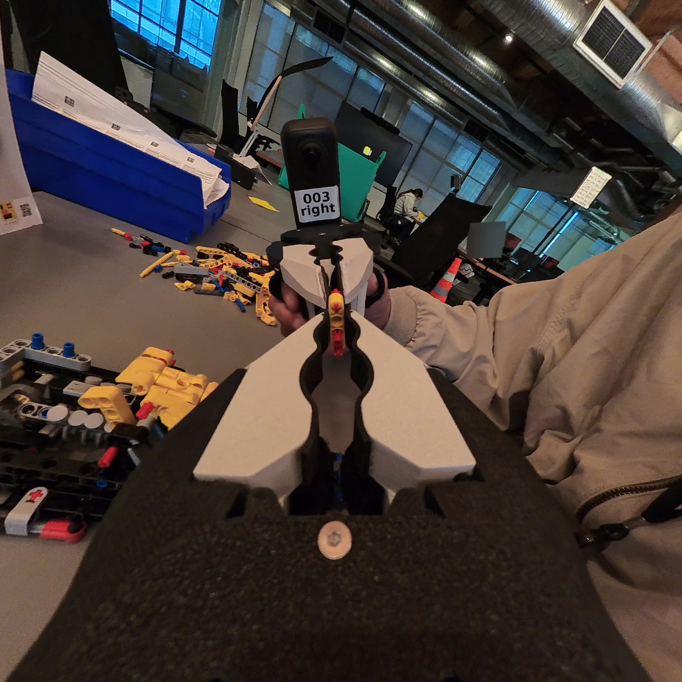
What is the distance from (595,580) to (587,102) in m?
5.646

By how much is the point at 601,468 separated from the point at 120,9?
7.187m

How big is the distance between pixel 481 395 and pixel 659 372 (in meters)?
0.177

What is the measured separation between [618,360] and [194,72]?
270.95 inches

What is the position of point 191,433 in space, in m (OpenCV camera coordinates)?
(-0.038, 0.024, 0.073)

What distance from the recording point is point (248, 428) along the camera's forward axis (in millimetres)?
75

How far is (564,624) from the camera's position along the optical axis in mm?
41

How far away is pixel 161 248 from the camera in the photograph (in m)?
0.387

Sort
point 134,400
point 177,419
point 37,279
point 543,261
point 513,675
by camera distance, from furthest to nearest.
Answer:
1. point 543,261
2. point 37,279
3. point 134,400
4. point 177,419
5. point 513,675

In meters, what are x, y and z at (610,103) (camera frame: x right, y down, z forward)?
(2.823, -2.492, 2.998)

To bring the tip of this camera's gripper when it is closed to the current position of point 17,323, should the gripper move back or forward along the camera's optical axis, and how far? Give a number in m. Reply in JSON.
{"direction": "forward", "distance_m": 0.064}

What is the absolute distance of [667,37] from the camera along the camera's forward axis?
2.635 meters

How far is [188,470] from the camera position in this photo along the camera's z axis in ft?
0.212

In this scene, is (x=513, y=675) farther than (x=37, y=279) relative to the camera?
No

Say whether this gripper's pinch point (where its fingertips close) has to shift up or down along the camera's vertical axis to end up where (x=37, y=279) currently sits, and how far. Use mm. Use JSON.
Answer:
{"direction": "up", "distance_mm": 42}

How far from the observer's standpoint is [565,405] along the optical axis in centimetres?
32.9

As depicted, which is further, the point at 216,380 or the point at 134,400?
the point at 216,380

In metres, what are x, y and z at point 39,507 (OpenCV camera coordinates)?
(-0.141, 0.078, 0.134)

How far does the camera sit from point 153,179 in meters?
0.379

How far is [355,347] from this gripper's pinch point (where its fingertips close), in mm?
48

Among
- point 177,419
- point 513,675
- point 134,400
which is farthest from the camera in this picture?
point 134,400

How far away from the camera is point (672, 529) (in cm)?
20.8

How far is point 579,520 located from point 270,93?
150.6 centimetres

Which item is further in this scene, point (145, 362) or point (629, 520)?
point (629, 520)

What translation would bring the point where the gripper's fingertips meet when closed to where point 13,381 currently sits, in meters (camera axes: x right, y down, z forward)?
(-0.197, 0.039, 0.020)

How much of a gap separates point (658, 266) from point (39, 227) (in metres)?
0.662

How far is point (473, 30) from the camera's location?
3688 millimetres
